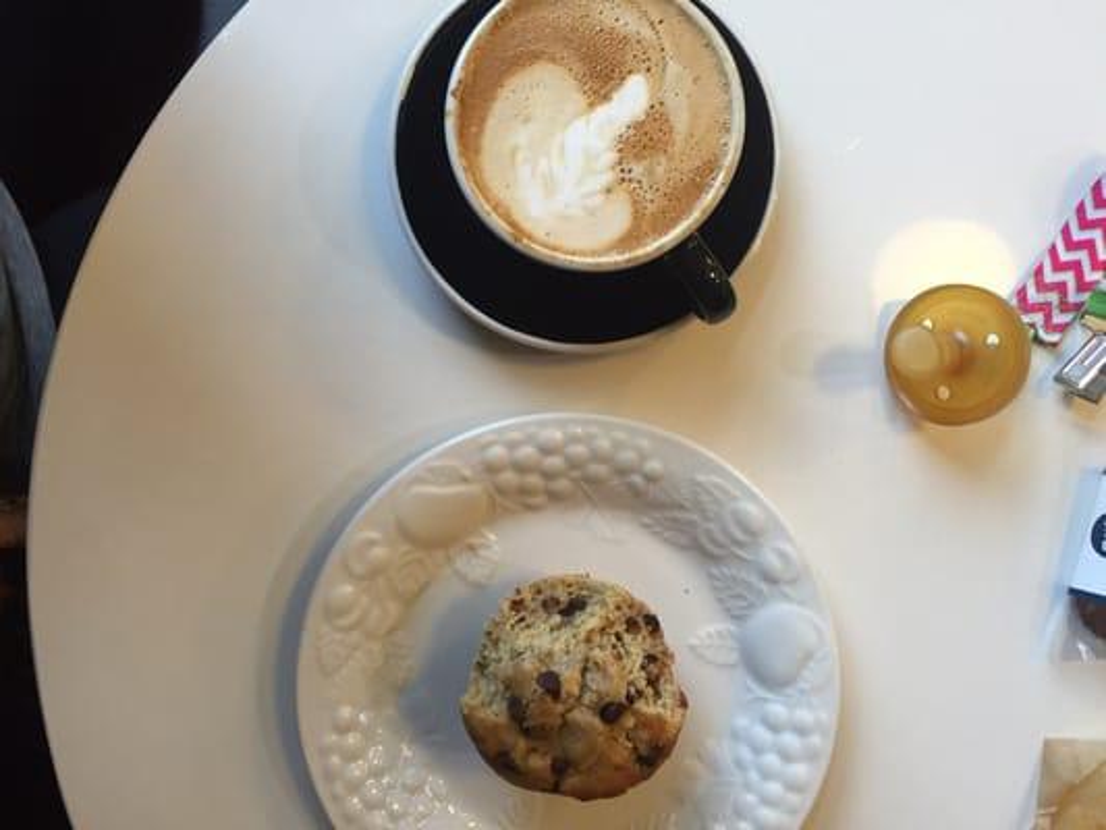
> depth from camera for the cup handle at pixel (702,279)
about 57.0 centimeters
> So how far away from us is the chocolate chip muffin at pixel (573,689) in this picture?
about 56.6 centimeters
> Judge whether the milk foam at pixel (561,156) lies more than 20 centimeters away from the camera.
yes
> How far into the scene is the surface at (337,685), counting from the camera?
about 57.8 centimeters
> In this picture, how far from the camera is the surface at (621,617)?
about 57.5 centimeters
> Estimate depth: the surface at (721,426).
about 60.8 centimeters
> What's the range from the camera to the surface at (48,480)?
about 56.6 centimeters
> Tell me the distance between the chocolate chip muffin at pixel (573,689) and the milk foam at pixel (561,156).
about 16.6 centimeters
